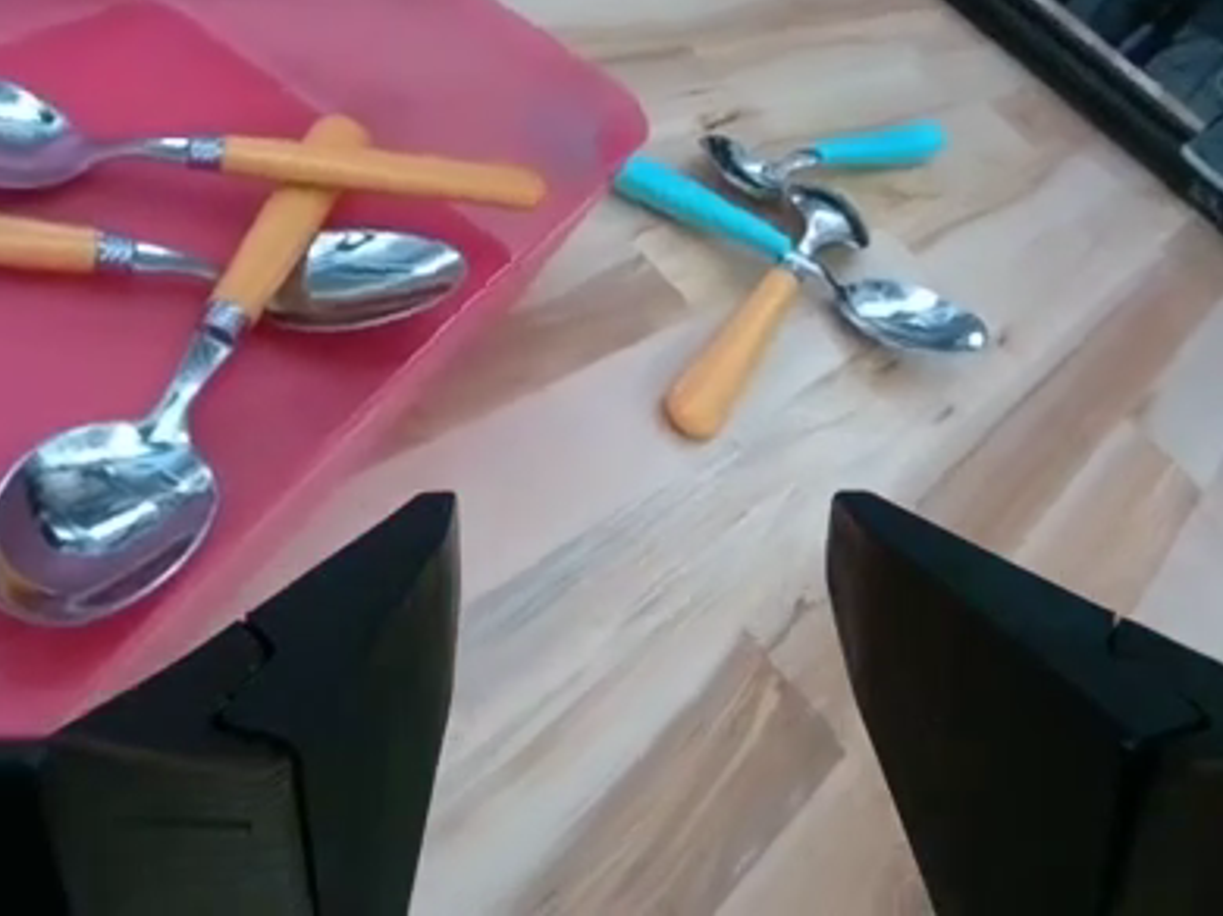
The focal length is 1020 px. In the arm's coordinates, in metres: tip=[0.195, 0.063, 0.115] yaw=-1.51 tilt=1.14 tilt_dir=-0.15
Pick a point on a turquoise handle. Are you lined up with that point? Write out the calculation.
Turquoise handle: at (653, 183)
Going straight down, the gripper lands at: (327, 877)
Gap right in the picture ≈ 0.084 m
Gap up in the picture ≈ 0.250 m
Picture right, in the arm's axes = (cos(yaw), sin(yaw)) = (cos(-1.51), sin(-1.51)) = (0.061, -0.998)
Picture up, in the arm's axes = (-sin(yaw), cos(yaw)) = (0.998, 0.061)
Move = gap right × picture right + gap up × picture up = 0.084 × (0.061, -0.998) + 0.250 × (0.998, 0.061) = (0.255, -0.069) m
New position = tip + move = (0.195, 0.063) + (0.255, -0.069) = (0.450, -0.006) m
Distance to move = √(0.255² + (-0.069)²) = 0.264 m
Lined up (within 0.02 m)? 0.264 ≥ 0.02, so no
